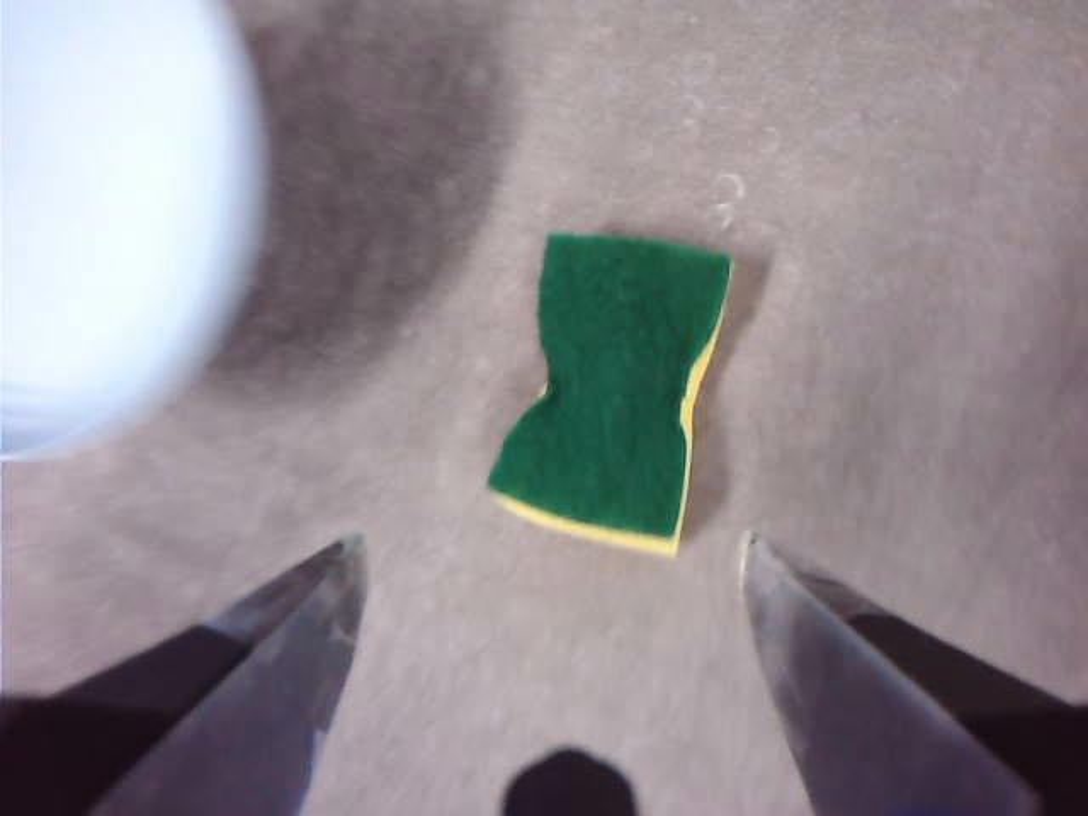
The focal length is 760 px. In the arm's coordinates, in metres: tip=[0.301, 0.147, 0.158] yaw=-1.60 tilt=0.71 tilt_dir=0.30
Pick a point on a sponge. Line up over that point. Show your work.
Sponge: pixel (595, 463)
Spot straight below the gripper: (662, 600)
Offset right in the image ≈ -0.016 m
Offset up in the image ≈ 0.042 m
Image right, in the arm's axes = (cos(yaw), sin(yaw)) = (cos(-1.60), sin(-1.60)) = (-0.029, -1.000)
Image up, in the arm's axes = (-sin(yaw), cos(yaw)) = (1.000, -0.029)
Move = offset right × image right + offset up × image up = -0.016 × (-0.029, -1.000) + 0.042 × (1.000, -0.029) = (0.042, 0.015) m
Goal = tip + move = (0.301, 0.147) + (0.042, 0.015) = (0.343, 0.162) m
Distance to move = √(0.042² + 0.015²) = 0.045 m
Lined up already (within 0.02 m)? 0.045 ≥ 0.02, so no
